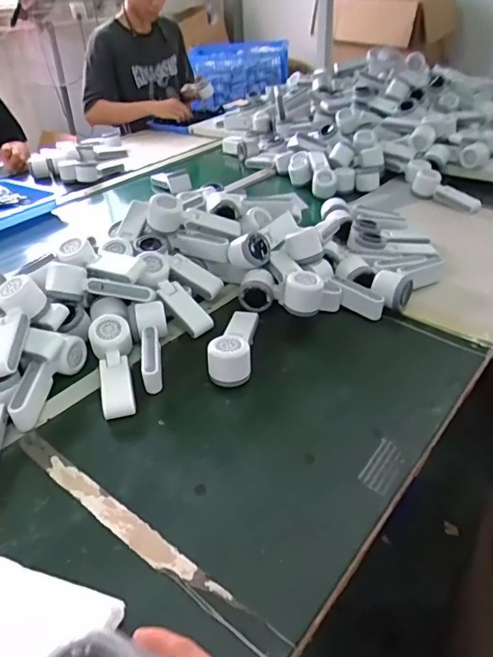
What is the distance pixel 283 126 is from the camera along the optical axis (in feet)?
5.123

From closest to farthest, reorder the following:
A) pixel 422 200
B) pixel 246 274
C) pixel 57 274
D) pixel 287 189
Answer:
pixel 57 274
pixel 246 274
pixel 422 200
pixel 287 189

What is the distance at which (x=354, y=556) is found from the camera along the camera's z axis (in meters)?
0.486

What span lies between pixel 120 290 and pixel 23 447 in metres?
0.272

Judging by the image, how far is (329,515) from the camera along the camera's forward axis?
52.5 centimetres

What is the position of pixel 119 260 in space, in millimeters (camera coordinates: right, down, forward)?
(-204, -109, 791)

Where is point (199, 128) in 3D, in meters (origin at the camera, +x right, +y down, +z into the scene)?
(-0.168, -0.721, 1.778)

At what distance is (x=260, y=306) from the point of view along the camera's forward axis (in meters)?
0.822

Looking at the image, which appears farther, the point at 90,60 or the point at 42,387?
the point at 90,60

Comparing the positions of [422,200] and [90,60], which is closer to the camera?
[422,200]

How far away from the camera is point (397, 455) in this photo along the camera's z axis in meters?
0.589

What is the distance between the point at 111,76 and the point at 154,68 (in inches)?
8.16

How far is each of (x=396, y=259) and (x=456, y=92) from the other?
0.811 meters

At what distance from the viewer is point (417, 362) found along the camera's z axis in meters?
0.758

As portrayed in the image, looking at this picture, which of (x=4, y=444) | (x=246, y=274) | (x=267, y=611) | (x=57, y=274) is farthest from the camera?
(x=246, y=274)

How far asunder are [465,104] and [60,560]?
1.436 m

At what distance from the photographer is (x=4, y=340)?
0.654 metres

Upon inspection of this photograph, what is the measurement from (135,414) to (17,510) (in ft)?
0.580

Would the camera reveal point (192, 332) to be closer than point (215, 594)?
No

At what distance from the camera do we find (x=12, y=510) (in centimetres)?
53.5

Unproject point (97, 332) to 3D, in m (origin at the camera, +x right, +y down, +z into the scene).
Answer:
(-0.214, 0.006, 0.707)

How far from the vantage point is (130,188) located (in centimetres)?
144.1

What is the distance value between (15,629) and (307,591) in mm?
253
